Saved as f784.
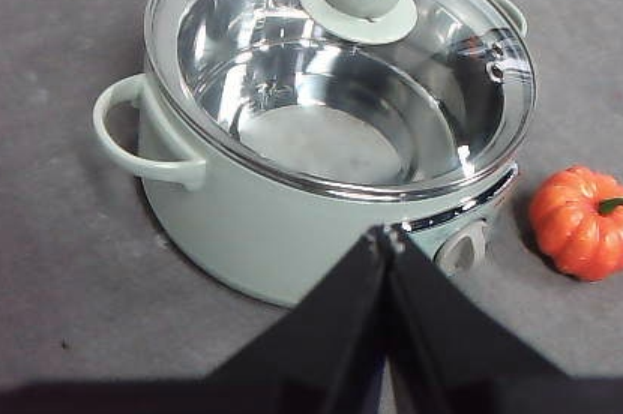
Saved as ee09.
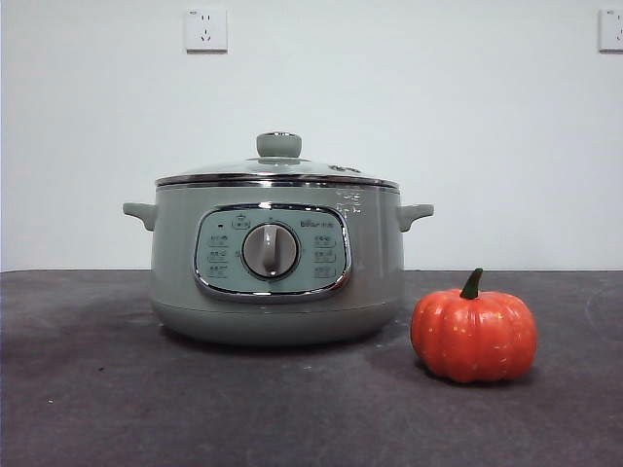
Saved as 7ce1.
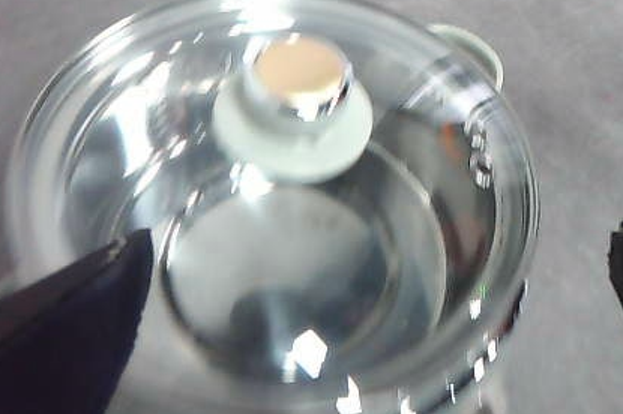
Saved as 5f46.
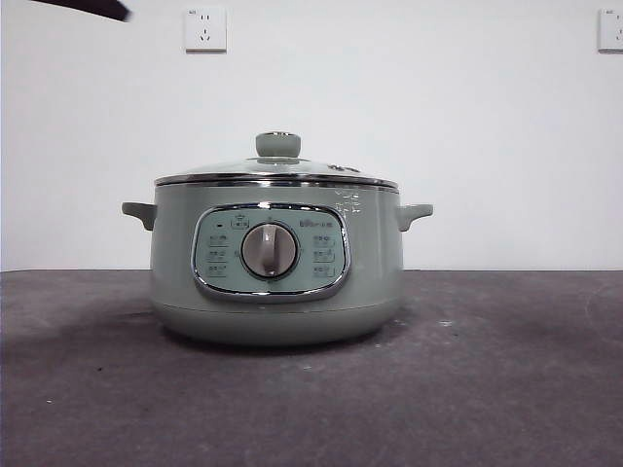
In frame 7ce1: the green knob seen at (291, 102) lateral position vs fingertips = left 3.8cm
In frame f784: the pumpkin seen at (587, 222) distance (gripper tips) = 37.3cm
